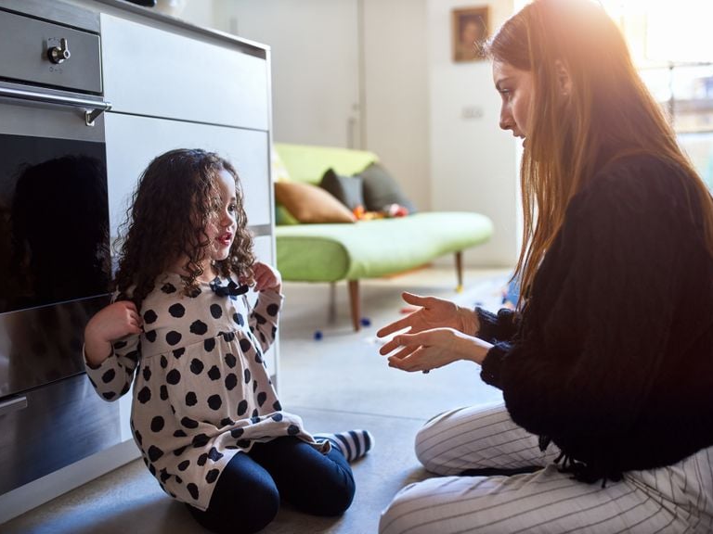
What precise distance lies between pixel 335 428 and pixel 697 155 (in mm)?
4685

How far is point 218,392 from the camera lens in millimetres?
1376

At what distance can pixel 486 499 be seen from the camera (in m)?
1.06

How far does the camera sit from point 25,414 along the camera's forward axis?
54.1 inches

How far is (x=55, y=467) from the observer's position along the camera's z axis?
57.1 inches

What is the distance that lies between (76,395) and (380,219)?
298 centimetres

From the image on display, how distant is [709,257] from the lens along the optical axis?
96 cm

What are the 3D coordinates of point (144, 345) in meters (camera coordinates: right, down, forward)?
(-0.38, 0.14, 1.38)

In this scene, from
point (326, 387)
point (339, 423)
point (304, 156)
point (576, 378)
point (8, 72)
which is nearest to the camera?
point (576, 378)

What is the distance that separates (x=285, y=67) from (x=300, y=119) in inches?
16.8

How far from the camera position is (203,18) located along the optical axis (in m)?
5.99

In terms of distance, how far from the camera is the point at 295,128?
6.15 metres

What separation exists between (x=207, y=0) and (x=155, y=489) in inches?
205

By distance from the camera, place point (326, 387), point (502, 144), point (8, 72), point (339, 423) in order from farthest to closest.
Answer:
point (502, 144)
point (326, 387)
point (339, 423)
point (8, 72)

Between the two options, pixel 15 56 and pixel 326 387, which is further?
pixel 326 387

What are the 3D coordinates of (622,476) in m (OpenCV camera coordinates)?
(0.35, 0.28, 1.03)

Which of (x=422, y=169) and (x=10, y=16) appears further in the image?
(x=422, y=169)

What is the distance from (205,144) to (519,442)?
976 millimetres

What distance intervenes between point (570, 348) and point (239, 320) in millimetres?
705

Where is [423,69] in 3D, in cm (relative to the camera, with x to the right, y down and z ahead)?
(51, -149, 585)

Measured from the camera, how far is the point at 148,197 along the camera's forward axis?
55.1 inches

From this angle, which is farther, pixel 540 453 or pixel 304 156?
pixel 304 156

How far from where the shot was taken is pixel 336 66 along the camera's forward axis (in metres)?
6.02
